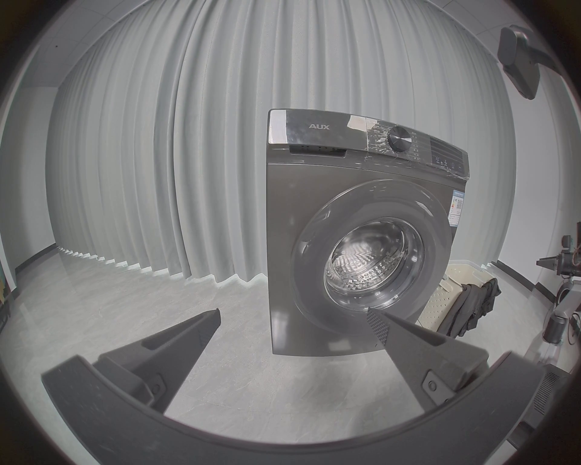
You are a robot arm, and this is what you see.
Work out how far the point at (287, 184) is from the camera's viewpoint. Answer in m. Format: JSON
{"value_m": 0.334}
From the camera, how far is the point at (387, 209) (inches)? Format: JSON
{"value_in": 12.6}
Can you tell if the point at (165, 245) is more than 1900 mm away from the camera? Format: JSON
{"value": false}
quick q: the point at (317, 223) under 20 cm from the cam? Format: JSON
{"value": false}
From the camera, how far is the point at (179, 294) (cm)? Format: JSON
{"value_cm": 84.6}
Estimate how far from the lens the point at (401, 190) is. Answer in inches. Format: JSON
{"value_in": 11.6}
